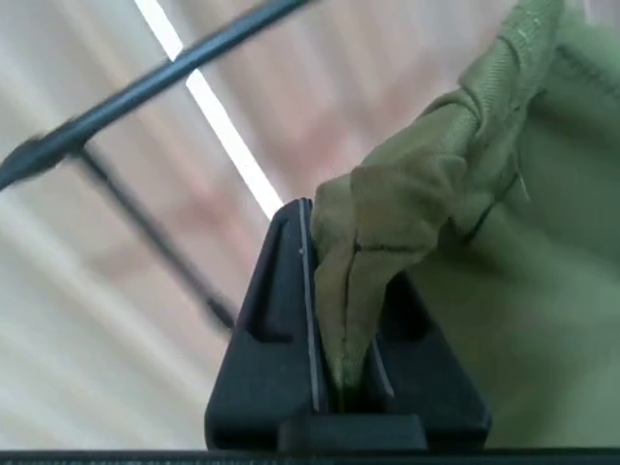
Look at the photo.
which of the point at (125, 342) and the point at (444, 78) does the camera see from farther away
The point at (125, 342).
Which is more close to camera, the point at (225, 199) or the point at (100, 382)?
The point at (225, 199).
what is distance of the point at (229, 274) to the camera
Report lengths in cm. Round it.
90 centimeters.
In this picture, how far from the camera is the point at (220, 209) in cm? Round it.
82 centimeters.
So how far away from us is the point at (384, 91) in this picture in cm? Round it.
73 centimeters.
